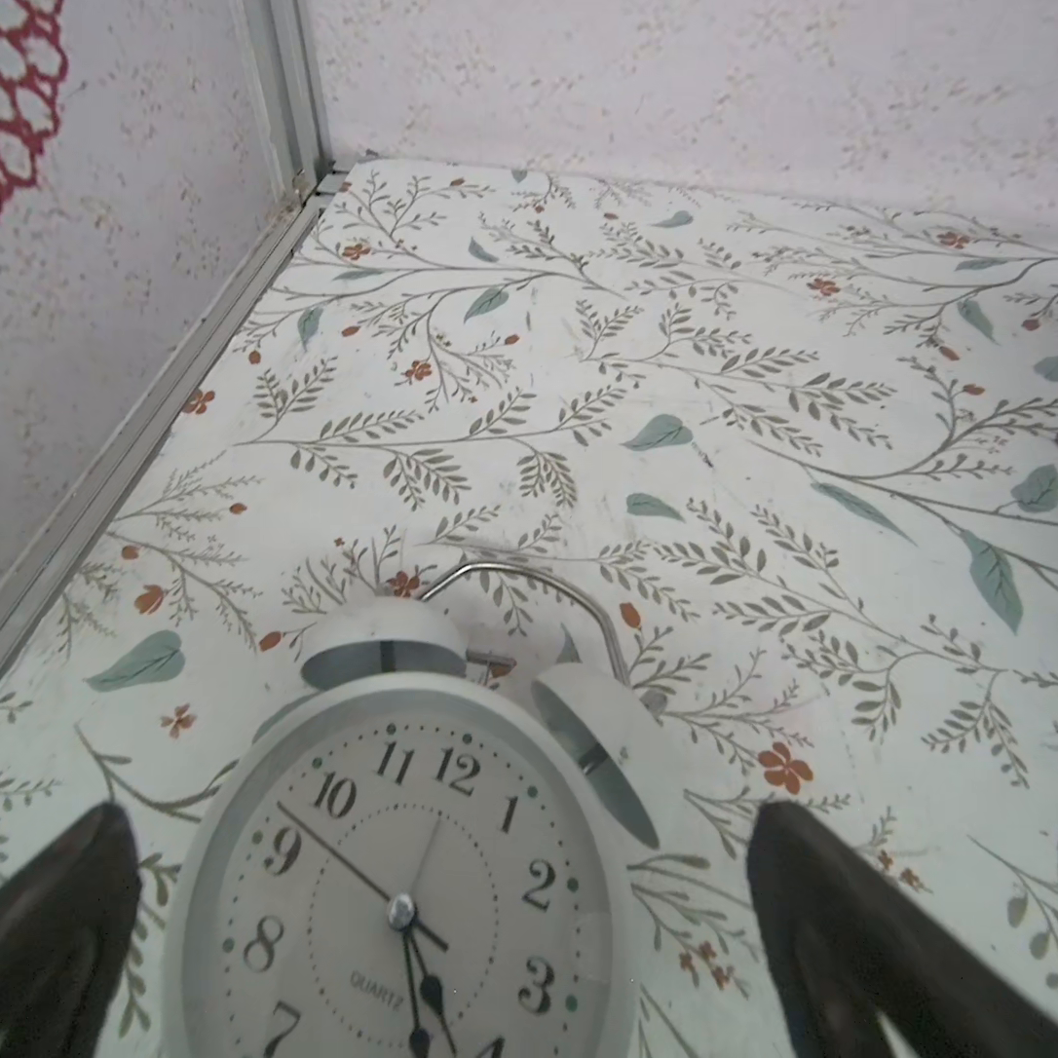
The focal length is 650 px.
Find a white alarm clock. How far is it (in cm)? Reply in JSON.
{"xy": [401, 909], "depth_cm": 14.6}
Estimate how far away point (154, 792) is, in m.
0.207
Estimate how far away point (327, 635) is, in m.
0.183
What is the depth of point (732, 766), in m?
0.205
